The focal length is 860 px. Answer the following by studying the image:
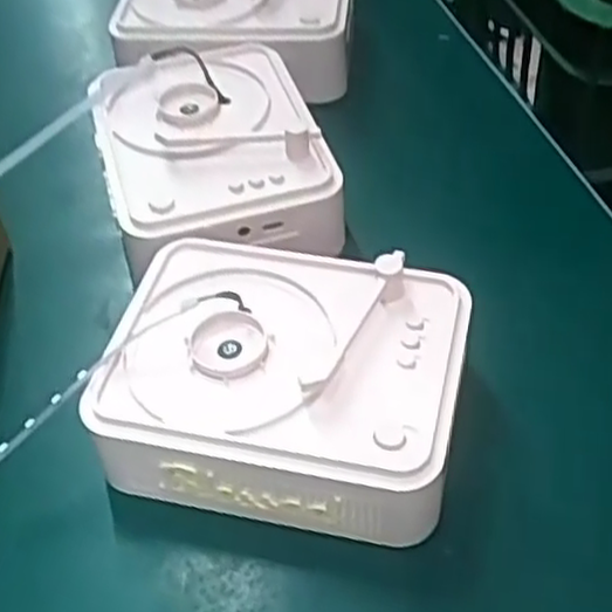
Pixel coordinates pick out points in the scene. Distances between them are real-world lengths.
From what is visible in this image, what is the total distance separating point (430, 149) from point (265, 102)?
10.8 cm

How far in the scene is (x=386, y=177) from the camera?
484 mm

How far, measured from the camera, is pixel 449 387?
298 millimetres

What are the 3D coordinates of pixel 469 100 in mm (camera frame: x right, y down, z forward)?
(91, -115, 478)

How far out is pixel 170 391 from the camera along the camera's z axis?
0.298 m

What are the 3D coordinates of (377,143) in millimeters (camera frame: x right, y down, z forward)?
(40, -90, 479)

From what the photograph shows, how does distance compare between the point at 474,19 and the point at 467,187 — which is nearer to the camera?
the point at 467,187

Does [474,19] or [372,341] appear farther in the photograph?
[474,19]

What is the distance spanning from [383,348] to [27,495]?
0.470ft

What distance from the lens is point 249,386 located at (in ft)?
0.987

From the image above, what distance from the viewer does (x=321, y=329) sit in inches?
12.32

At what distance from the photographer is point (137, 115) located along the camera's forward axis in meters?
0.407

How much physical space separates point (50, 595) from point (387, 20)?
0.375 meters

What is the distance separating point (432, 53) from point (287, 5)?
9.1 centimetres

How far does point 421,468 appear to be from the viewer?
0.888ft

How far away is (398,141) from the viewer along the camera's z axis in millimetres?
477

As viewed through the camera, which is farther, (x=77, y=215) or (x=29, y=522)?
(x=77, y=215)

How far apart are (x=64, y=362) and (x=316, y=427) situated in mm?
131

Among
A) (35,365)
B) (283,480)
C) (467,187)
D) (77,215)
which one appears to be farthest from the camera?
(467,187)

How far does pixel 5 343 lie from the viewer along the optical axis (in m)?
0.377

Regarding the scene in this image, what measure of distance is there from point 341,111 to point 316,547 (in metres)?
0.258

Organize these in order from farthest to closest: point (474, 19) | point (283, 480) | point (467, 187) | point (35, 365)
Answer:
point (474, 19)
point (467, 187)
point (35, 365)
point (283, 480)

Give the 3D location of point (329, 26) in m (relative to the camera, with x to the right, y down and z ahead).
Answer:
(0.012, -0.145, 0.449)
